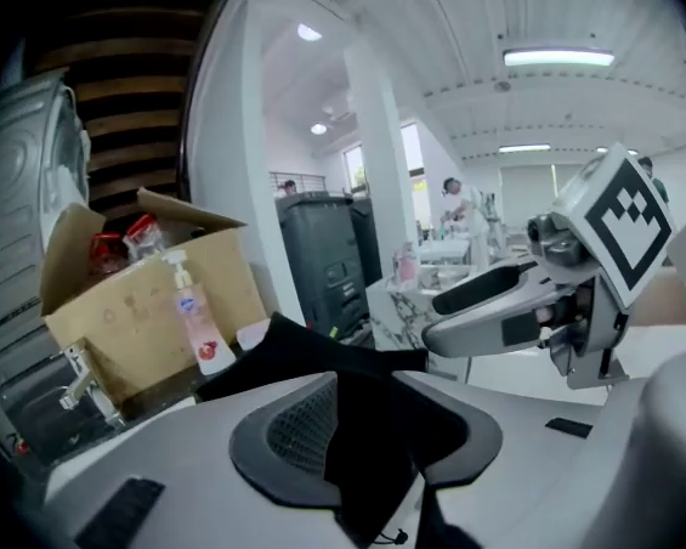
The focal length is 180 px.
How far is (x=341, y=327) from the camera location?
3.702 feet

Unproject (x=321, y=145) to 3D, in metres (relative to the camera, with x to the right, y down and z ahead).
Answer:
(-0.797, -4.334, 5.511)

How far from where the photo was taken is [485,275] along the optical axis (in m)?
0.15

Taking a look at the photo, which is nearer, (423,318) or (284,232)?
(423,318)

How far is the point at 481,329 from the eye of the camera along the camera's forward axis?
9.0 cm

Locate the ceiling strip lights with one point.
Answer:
(559, 57)

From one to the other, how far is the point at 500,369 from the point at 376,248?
52.04 inches

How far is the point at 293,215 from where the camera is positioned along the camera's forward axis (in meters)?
0.96

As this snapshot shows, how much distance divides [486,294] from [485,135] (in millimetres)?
4571

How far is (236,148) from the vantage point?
67.7cm

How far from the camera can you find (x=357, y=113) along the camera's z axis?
109.7 centimetres

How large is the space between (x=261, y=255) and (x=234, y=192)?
0.35m

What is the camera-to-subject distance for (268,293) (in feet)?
2.62

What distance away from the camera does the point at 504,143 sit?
2.52 meters

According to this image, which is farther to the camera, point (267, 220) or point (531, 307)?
point (267, 220)

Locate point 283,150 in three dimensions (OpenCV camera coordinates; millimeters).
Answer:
(-1755, -3574, 4692)

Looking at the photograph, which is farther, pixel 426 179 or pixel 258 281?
pixel 426 179

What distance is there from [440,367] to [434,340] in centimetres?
74.4
